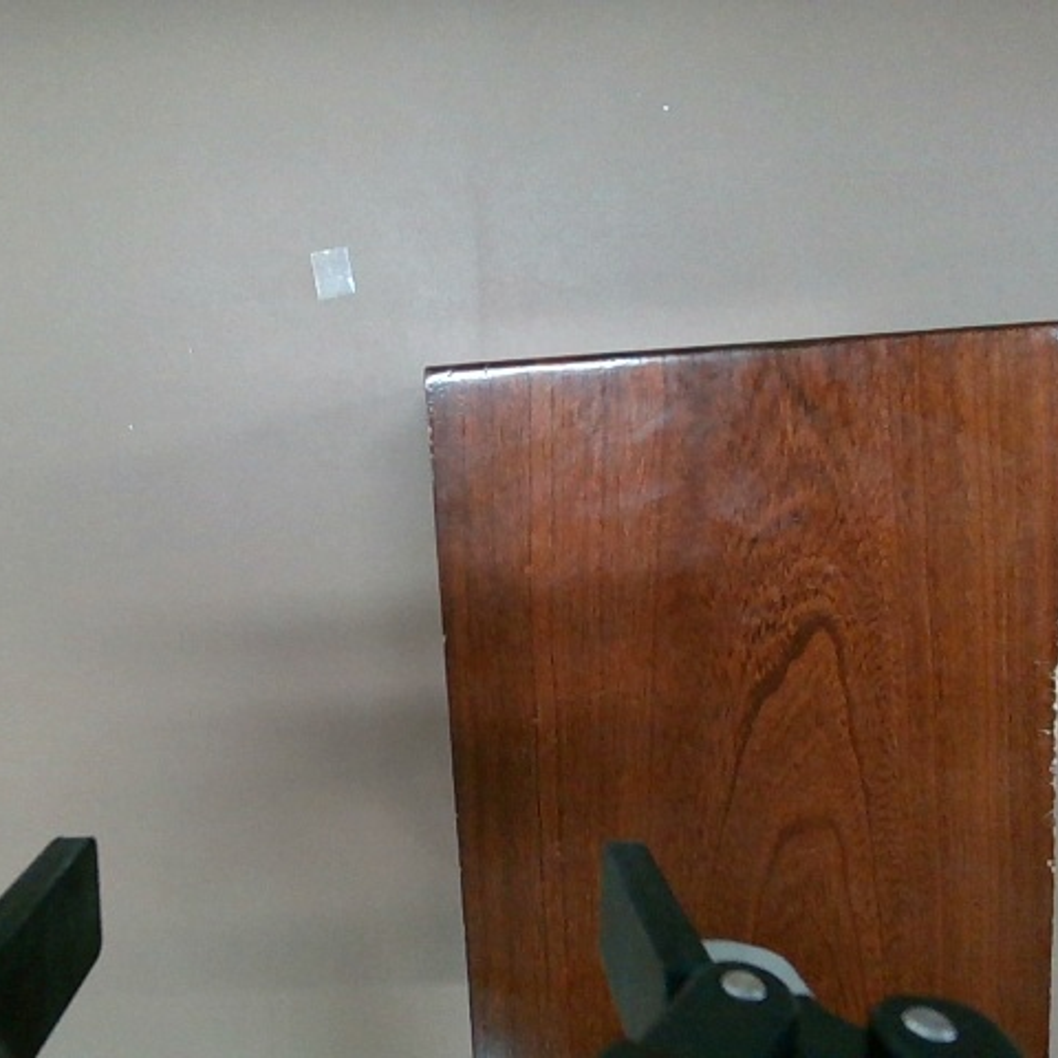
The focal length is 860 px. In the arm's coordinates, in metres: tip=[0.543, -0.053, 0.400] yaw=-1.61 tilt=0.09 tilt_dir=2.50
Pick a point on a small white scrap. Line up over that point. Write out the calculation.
Small white scrap: pixel (333, 274)
Spot straight below the gripper: (422, 531)
Error right in the picture: about -0.054 m
Error up in the picture: about 0.166 m
Picture right, in the arm's axes = (cos(yaw), sin(yaw)) = (cos(-1.61), sin(-1.61)) = (-0.039, -0.999)
Picture up, in the arm's axes = (-sin(yaw), cos(yaw)) = (0.999, -0.039)
Move = error right * picture right + error up * picture up = -0.054 * (-0.039, -0.999) + 0.166 * (0.999, -0.039) = (0.168, 0.047) m
Goal = tip + move = (0.543, -0.053) + (0.168, 0.047) = (0.711, -0.006) m
Distance to move = sqrt(0.168^2 + 0.047^2) = 0.174 m
Already lined up (within 0.02 m)? 0.174 >= 0.02, so no
